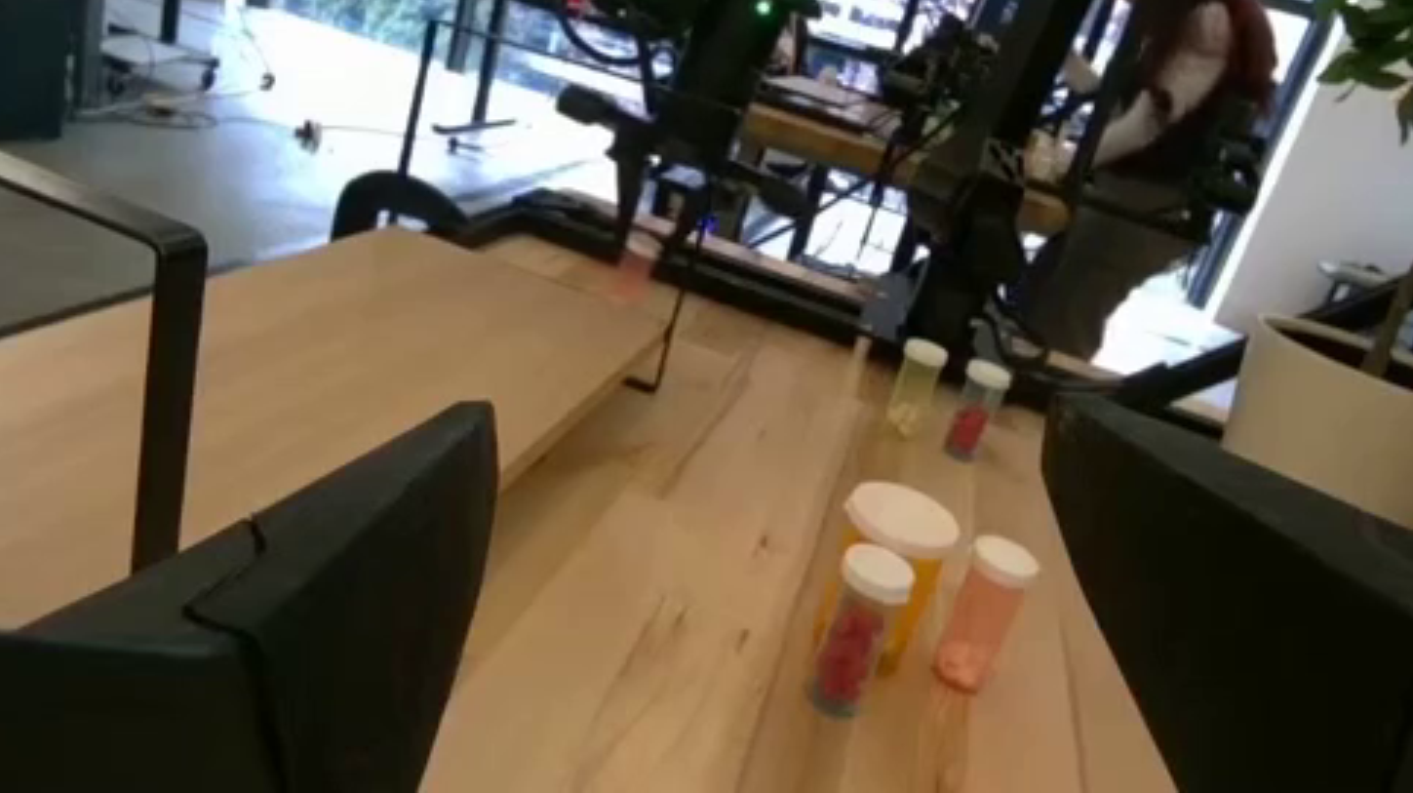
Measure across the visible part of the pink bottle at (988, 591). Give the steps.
Real size ≈ 6.5 cm
Edge pixels: (946, 681), (1013, 541)
Size in the image = sqrt((1013 - 946)^2 + (681 - 541)^2) = 155 px
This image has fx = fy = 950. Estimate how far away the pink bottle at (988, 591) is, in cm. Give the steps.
Depth = focal length * real size / size in the image = 950 * 6.5 / 155 = 39.8 cm
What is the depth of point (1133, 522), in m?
0.09
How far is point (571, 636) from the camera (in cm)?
36.3
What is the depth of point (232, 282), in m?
0.48
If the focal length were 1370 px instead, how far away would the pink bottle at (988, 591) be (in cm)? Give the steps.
Depth = focal length * real size / size in the image = 1370 * 6.5 / 155 = 57.5 cm
